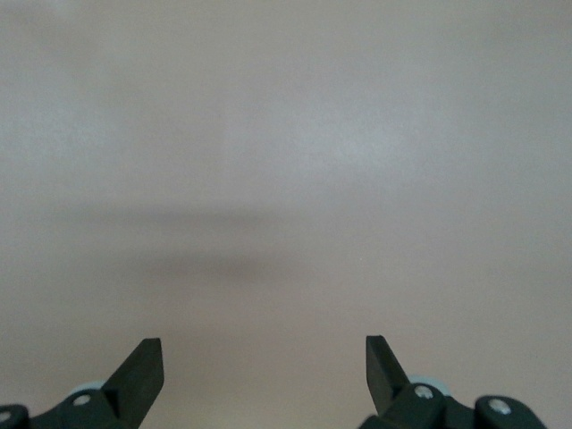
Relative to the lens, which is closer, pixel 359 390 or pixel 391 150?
pixel 391 150

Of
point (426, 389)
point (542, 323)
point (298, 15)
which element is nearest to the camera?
point (426, 389)

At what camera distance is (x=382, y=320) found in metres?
0.629

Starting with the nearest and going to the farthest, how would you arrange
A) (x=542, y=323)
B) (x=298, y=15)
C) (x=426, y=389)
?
(x=426, y=389)
(x=298, y=15)
(x=542, y=323)

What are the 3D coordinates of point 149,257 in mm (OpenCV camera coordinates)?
(-250, 76, 624)

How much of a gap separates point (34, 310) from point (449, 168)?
0.797m

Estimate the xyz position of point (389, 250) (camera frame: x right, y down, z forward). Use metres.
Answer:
(0.179, 0.062, 0.613)

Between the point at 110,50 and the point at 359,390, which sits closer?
the point at 110,50

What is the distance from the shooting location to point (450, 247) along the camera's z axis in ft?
2.002

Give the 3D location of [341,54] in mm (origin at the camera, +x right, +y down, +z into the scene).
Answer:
(89, -270, 574)

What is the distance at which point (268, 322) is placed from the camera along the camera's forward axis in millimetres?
634

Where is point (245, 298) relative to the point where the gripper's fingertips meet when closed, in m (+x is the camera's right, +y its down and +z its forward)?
(-0.067, 0.091, 0.465)

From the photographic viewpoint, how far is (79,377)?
0.655 metres

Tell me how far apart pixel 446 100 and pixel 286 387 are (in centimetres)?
58.9

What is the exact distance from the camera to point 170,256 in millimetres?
622

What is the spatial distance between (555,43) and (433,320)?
1.672 ft

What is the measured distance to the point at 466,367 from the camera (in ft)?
2.089

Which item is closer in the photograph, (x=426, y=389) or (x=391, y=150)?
(x=426, y=389)

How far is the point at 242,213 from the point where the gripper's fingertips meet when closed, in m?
0.456

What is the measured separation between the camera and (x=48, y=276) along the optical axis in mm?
631

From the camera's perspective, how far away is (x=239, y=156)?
59.9 cm

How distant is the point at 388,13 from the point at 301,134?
0.793 ft

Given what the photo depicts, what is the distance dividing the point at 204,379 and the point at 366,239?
0.401m

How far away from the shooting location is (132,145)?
1.968ft

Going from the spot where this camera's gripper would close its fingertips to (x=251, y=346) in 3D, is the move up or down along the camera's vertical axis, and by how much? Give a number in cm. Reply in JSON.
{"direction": "down", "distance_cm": 18.2}

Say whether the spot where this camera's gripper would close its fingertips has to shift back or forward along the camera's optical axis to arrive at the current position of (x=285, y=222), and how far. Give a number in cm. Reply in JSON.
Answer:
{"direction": "forward", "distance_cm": 44.7}

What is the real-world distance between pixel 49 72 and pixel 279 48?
396mm
